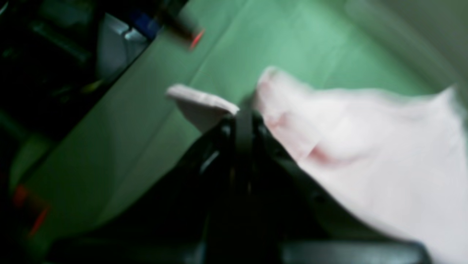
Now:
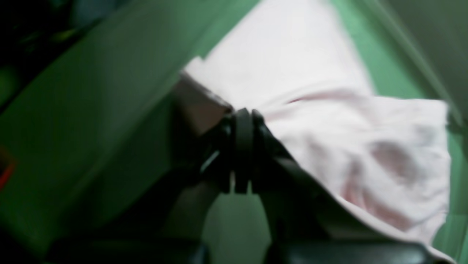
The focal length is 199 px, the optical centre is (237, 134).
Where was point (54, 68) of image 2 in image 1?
[84, 129]
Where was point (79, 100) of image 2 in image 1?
[101, 151]
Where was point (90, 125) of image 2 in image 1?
[110, 171]
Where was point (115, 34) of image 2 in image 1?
[127, 96]
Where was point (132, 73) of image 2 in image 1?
[140, 125]
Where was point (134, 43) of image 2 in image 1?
[141, 100]
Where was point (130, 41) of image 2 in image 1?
[139, 99]
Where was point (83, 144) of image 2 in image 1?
[105, 186]
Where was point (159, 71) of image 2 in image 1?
[161, 121]
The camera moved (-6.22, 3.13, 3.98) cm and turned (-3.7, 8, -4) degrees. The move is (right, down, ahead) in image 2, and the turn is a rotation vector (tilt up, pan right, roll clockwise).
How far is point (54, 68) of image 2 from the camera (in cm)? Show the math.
Match in image 1: (84, 129)
Lens distortion: small
With the camera's turn undone = (84, 129) rotated by (3.7, -8, 4) degrees = (34, 101)
Parallax in y = 101 - 68 = 33 px
Pixels from centre = 101 - 134 = -33 px
Depth = (focal length · move down - pixels from centre · move ahead) / parallax = (199 · 3.13 - (-33) · 3.98) / 33 = (622.87 - (-131.34)) / 33 = 754.21 / 33 = 22.9 cm
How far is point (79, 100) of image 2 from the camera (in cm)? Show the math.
Match in image 1: (101, 151)
Lens distortion: small
With the camera's turn undone = (101, 151) rotated by (3.7, -8, 4) degrees = (55, 128)
Parallax in y = 128 - 100 = 28 px
Pixels from centre = 128 - 134 = -6 px
Depth = (focal length · move down - pixels from centre · move ahead) / parallax = (199 · 3.13 - (-6) · 3.98) / 28 = (622.87 - (-23.88)) / 28 = 646.75 / 28 = 23.1 cm
